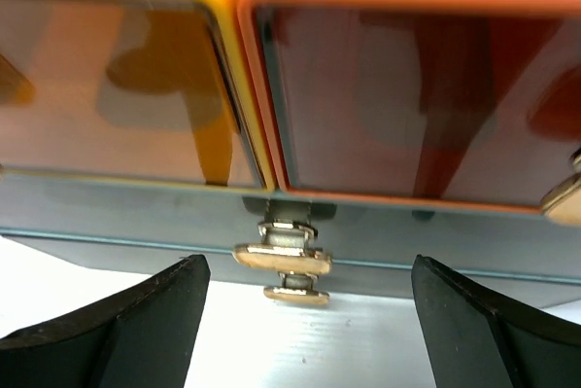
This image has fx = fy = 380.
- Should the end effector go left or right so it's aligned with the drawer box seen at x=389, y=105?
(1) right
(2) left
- (1)
